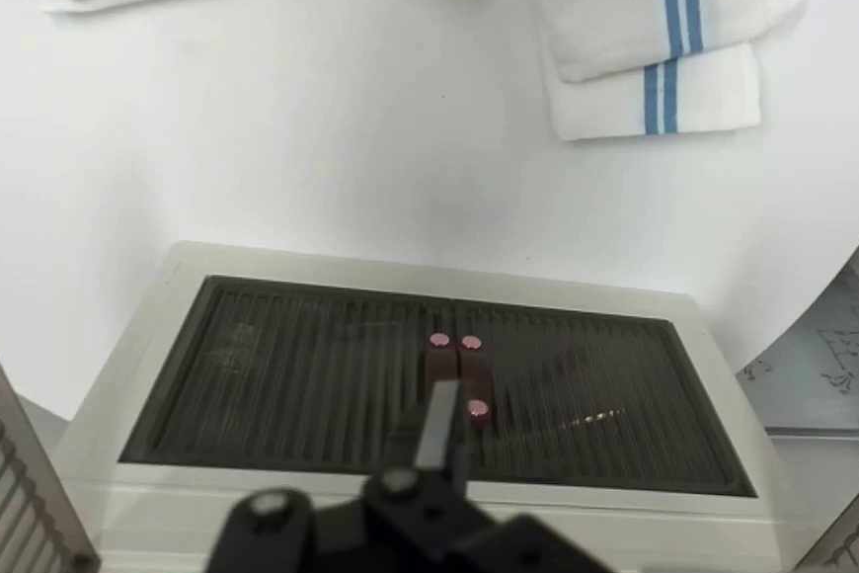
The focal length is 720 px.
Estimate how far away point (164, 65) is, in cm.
51.9
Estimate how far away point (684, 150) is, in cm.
60.0
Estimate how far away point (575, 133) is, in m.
0.554
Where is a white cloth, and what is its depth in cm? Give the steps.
Position in the image: (625, 19)
Edge pixels: (542, 26), (771, 26)
Apparent size = 771 - 542 = 229 px
Actual size ≈ 16.2 cm
Depth = focal length · actual size / apparent size = 720 · 16.2 / 229 = 50.9 cm
